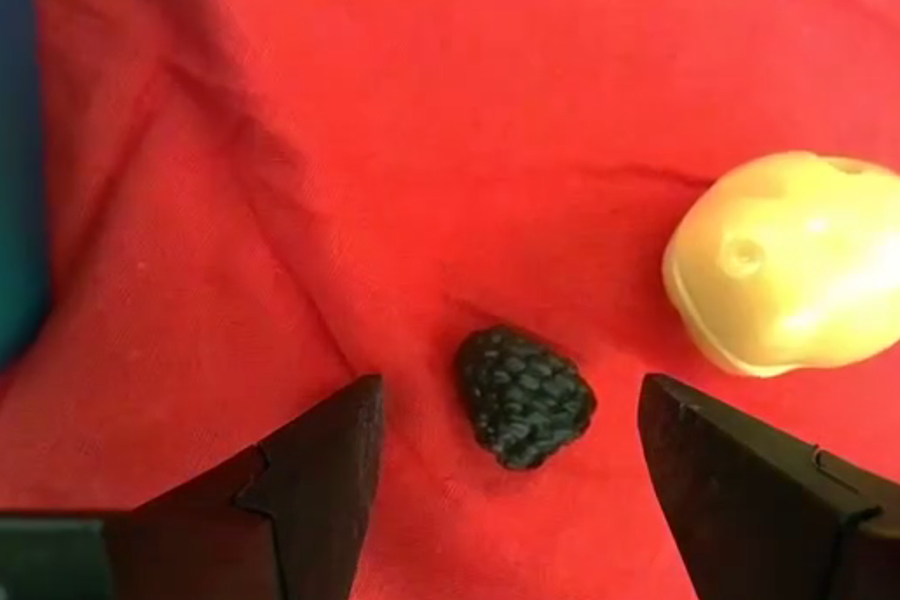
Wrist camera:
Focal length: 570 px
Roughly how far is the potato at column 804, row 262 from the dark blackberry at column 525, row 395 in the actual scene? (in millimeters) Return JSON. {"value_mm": 57}
